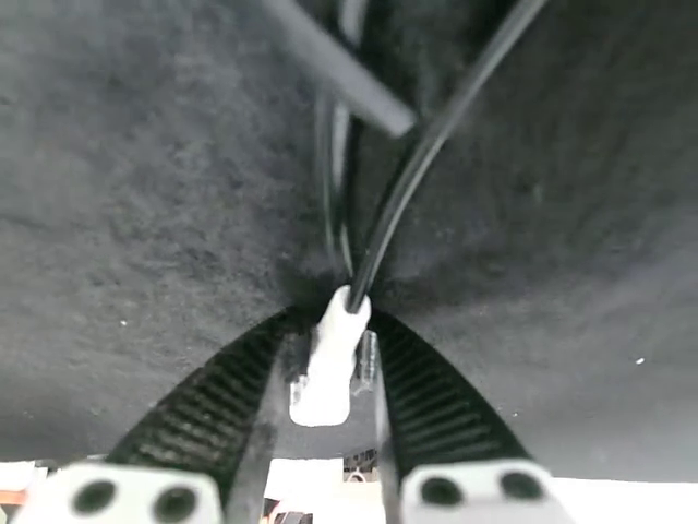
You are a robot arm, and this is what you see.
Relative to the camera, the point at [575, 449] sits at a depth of 23 centimeters.
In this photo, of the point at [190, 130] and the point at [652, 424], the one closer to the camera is the point at [190, 130].
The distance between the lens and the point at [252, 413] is 9 centimeters.
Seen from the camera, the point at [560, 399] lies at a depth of 17 centimeters.
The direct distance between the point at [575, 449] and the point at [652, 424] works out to 5 centimeters.
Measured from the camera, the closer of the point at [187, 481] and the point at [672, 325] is the point at [187, 481].
